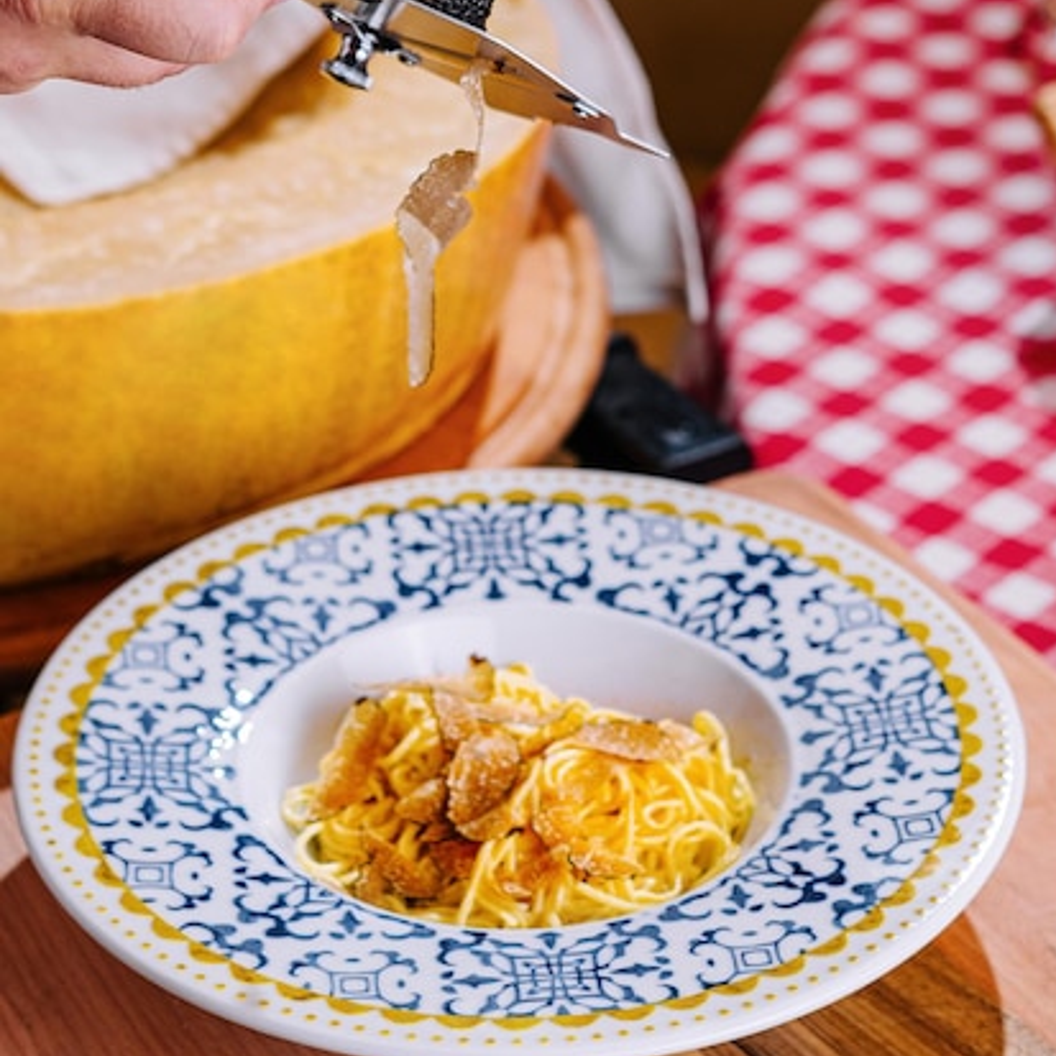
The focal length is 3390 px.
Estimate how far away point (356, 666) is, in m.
1.029
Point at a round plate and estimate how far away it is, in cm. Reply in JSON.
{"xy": [584, 625], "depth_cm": 104.5}
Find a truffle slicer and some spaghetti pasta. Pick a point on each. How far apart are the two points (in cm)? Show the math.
Truffle slicer: pixel (412, 31), depth ~ 89.6 cm
Spaghetti pasta: pixel (515, 801), depth ~ 95.6 cm
Offset in the image plane ~ 20.8 cm
Depth offset = 95.6 - 89.6 = 6.0 cm
Total distance = sqrt(offset in the image plane**2 + depth offset**2) = sqrt(20.8**2 + 6.0**2) = 21.6 cm
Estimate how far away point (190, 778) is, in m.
0.957
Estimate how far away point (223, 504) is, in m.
1.130
